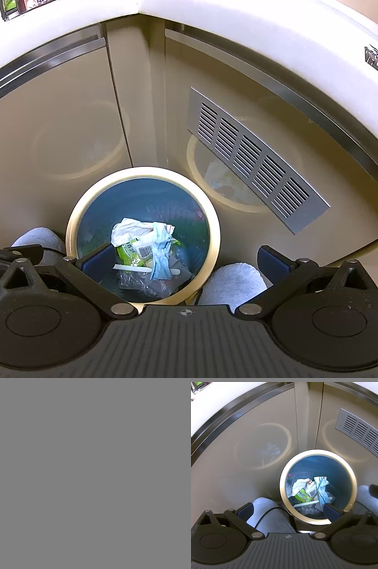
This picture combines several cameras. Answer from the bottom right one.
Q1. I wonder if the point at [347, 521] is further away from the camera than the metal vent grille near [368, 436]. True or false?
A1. False.

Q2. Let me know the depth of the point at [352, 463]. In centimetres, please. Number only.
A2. 37.2

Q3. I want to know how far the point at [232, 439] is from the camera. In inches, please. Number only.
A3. 7.0

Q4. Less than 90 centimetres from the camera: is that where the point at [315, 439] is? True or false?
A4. True.

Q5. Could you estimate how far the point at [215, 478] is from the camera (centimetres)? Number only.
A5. 19.5

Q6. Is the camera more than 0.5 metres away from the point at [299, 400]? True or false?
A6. False.

